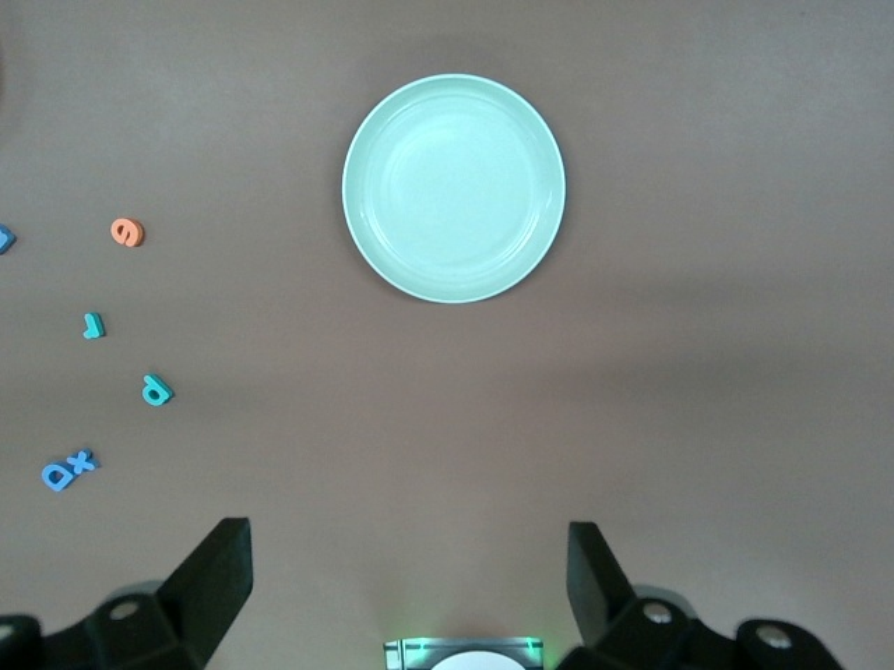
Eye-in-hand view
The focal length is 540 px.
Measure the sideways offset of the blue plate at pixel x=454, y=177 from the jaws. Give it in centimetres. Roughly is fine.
2 centimeters to the right

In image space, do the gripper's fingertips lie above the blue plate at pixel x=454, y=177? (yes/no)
No

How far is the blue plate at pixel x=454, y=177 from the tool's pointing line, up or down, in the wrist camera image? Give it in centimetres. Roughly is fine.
17 centimeters up

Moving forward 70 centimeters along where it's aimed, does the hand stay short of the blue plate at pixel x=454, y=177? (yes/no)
No

